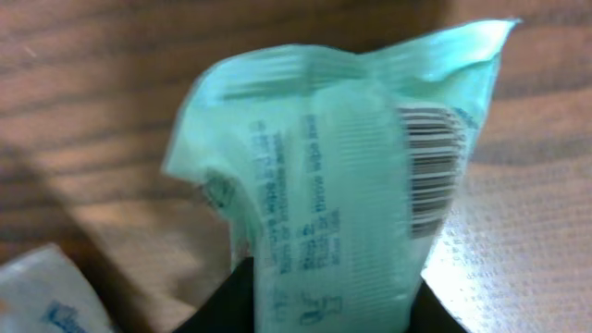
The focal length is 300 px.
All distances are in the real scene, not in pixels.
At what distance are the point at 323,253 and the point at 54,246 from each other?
0.102 metres

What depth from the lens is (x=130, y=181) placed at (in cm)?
9.7

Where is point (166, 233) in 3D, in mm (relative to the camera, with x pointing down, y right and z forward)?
(23, -45, 103)

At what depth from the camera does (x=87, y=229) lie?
0.104 m

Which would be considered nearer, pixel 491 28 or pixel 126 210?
pixel 491 28

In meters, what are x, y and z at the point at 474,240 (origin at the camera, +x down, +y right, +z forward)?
(0.024, 0.057, 0.096)

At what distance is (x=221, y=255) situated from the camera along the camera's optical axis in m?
0.104

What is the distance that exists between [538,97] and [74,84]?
133 millimetres

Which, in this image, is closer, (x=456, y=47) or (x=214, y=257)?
(x=456, y=47)

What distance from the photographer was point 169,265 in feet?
0.350

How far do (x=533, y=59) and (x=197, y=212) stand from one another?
0.107 meters

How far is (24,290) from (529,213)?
0.150 metres

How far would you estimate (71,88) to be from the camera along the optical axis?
0.292ft

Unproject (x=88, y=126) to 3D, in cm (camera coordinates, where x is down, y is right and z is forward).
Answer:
(-1.3, -6.5, 9.2)

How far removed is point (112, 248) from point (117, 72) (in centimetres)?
6.1

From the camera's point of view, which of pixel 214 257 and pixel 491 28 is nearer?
pixel 491 28

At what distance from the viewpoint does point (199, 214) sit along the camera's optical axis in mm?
99

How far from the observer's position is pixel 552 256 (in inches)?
3.79

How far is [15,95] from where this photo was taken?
9.1 cm

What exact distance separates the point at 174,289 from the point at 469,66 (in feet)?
0.394

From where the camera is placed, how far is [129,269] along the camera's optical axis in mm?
108
